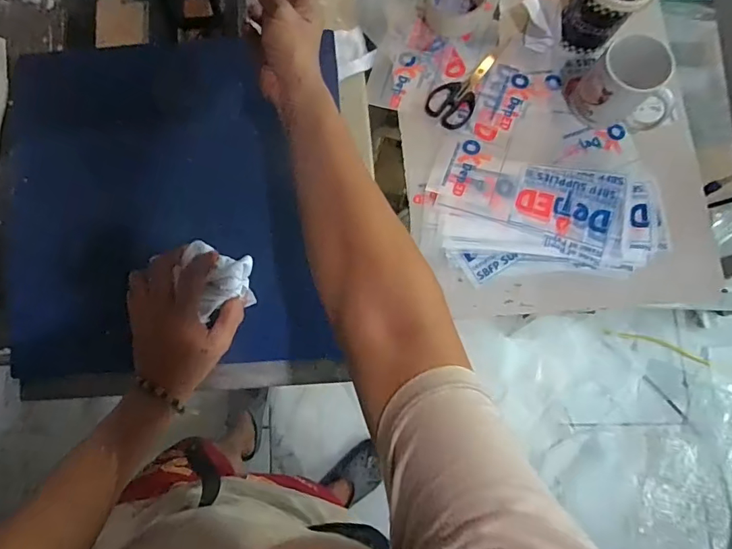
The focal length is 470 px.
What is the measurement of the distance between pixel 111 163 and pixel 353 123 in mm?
330

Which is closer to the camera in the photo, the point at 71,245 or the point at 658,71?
the point at 71,245

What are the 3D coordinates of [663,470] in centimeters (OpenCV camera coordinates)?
(77.7, 51.7, 131.7)

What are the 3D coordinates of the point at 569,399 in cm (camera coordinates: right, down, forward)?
(55.8, 34.9, 136.2)

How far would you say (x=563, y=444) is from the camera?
1.33 m

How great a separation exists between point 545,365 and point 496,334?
166 mm

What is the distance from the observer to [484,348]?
134.0 centimetres

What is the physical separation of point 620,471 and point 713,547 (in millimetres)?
289

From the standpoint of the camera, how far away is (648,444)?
1325 millimetres

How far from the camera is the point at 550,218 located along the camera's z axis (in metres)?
0.65

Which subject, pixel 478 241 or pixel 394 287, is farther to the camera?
pixel 478 241

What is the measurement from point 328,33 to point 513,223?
336mm

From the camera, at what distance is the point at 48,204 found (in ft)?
1.66

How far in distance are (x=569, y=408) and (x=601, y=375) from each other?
12.8 cm

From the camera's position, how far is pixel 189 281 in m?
0.45

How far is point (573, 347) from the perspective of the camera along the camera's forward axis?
4.483ft

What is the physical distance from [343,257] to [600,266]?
433 millimetres

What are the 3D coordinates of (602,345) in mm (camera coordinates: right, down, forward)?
(652, 198, 1371)

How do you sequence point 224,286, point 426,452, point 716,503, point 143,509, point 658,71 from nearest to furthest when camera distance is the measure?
point 426,452 → point 224,286 → point 143,509 → point 658,71 → point 716,503

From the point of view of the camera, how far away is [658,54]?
610 mm

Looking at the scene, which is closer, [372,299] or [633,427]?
[372,299]

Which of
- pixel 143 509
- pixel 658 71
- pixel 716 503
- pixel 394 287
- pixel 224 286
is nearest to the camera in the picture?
pixel 394 287

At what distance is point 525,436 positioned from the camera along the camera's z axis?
1337 mm
